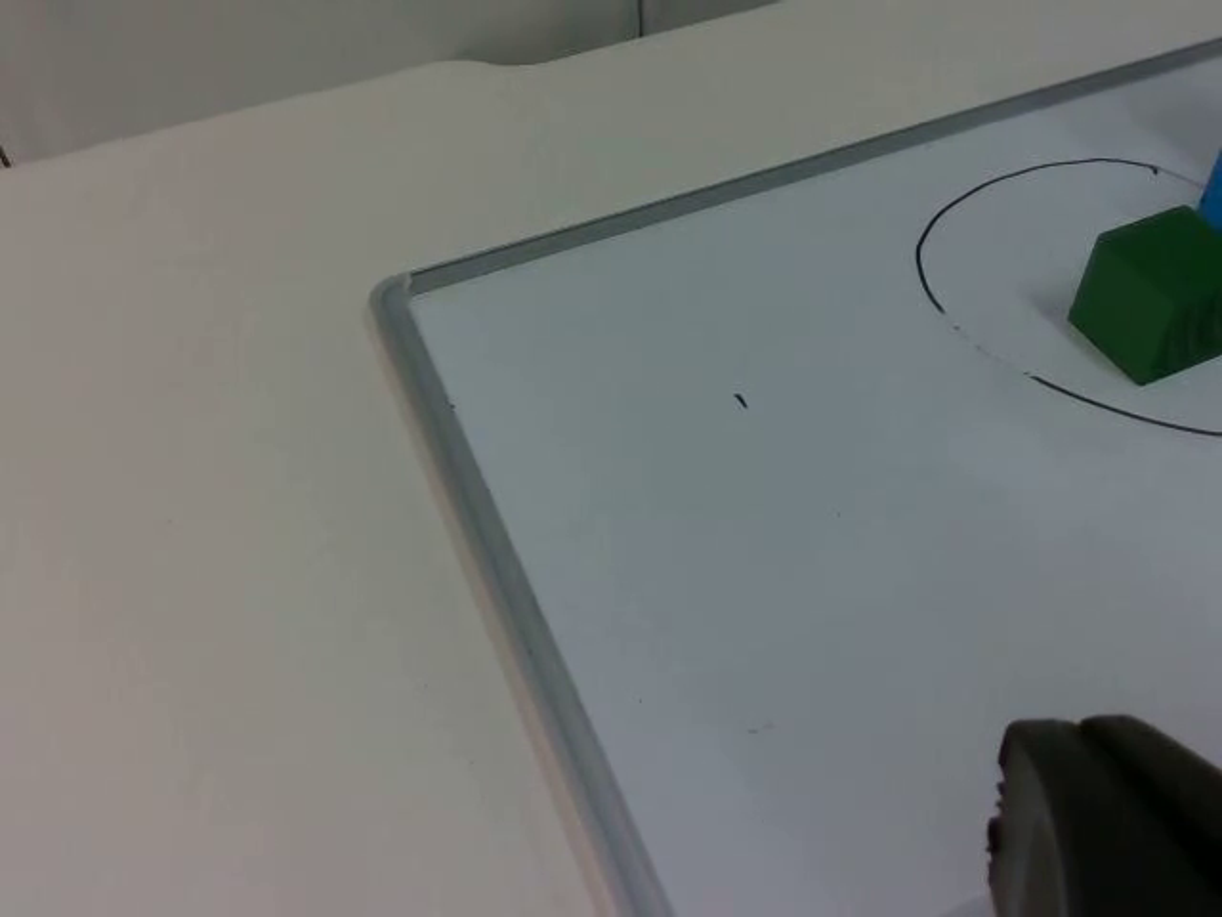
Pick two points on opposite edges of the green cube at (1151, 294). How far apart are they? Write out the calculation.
Actual size ≈ 6.7 cm
Edges: (1126, 225), (1179, 371)
Size in the image = √((1179 − 1126)² + (371 − 225)²) = 155 px
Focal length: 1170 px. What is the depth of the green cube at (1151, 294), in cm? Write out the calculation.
Depth = focal length × actual size / size in the image = 1170 × 6.7 / 155 = 50.6 cm
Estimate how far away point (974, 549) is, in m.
0.465
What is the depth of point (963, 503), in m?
0.479
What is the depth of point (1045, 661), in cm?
42.9
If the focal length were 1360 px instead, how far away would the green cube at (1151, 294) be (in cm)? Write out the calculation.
Depth = focal length × actual size / size in the image = 1360 × 6.7 / 155 = 58.8 cm
